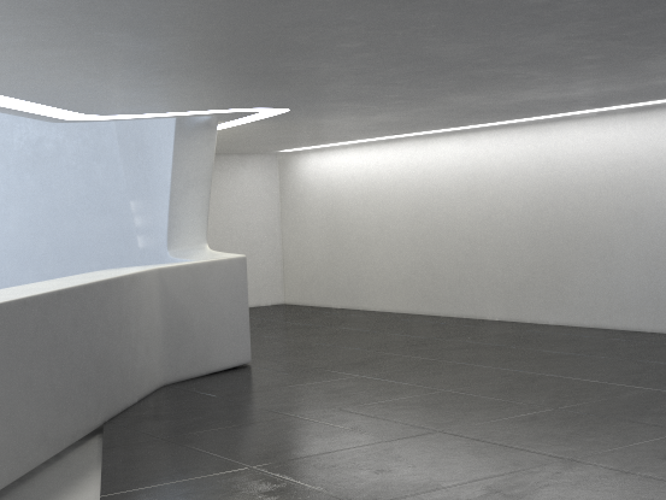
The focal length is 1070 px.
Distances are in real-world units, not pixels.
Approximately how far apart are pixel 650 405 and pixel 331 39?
590 cm

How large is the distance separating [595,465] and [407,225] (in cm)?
1411

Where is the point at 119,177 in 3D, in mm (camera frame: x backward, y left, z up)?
(-20521, 4150, 1409)

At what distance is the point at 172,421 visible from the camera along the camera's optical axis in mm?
12382

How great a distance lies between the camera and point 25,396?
33.1 ft

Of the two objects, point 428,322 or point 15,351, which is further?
point 428,322

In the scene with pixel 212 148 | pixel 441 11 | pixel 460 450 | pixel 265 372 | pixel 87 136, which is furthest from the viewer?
pixel 87 136

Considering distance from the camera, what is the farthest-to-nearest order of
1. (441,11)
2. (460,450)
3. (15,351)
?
(460,450)
(15,351)
(441,11)

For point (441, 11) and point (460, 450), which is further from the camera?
point (460, 450)

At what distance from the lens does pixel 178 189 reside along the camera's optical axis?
1781 cm

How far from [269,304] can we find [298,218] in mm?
2328

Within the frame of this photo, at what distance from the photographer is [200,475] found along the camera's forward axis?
385 inches

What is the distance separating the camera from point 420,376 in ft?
49.4

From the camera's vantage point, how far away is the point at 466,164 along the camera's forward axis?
22.2m

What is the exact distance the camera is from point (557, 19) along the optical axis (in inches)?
375

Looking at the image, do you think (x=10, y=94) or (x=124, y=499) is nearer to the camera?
(x=124, y=499)

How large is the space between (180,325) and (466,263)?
865cm

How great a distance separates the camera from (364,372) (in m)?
15.6

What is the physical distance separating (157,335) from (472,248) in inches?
362

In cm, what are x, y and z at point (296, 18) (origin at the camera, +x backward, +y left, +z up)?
(-832, 28, 180)

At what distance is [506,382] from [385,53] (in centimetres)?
540

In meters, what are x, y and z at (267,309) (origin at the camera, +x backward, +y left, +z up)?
(-26.22, 1.60, -1.45)

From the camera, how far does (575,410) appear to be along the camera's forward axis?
12.3m
